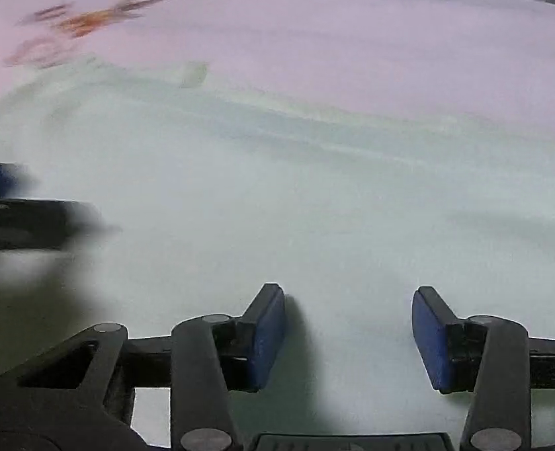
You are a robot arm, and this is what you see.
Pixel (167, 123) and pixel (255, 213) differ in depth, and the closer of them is pixel (255, 213).
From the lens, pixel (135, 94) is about 27.8 cm away.
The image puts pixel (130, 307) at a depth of 17.4 cm.
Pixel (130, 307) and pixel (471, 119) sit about 18.6 cm from each other.
